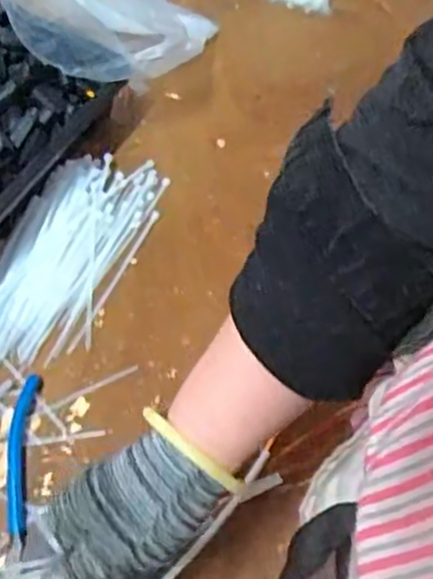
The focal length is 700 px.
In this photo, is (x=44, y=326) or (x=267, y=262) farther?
(x=44, y=326)

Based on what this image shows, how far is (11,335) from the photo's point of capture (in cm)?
52.2

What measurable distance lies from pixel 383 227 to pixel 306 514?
201 mm

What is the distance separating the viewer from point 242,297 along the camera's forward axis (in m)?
0.37

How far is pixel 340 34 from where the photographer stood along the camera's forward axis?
763 mm

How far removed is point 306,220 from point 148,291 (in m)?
0.25

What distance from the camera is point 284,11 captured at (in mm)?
767

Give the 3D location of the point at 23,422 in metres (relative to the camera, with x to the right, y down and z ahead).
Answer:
(-0.136, 0.092, 0.500)

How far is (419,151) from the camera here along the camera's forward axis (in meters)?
0.31

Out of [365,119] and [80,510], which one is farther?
[80,510]

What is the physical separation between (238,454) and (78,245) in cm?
25.8

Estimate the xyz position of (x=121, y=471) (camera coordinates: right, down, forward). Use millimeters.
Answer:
(-50, 92, 377)

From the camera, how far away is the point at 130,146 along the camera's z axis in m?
0.63

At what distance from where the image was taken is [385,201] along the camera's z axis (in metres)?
0.32

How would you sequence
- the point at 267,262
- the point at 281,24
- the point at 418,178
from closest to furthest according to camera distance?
the point at 418,178 < the point at 267,262 < the point at 281,24

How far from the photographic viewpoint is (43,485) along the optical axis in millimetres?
487

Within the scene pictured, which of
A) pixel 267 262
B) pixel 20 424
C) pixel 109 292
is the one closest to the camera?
pixel 267 262

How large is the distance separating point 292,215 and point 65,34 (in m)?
0.35

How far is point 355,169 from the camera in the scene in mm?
327

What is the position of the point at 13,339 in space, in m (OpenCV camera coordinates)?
(-0.151, 0.037, 0.522)

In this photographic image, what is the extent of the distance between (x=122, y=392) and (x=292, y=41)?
437 millimetres

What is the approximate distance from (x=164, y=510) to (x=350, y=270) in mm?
150

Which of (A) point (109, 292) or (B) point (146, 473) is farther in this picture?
(A) point (109, 292)
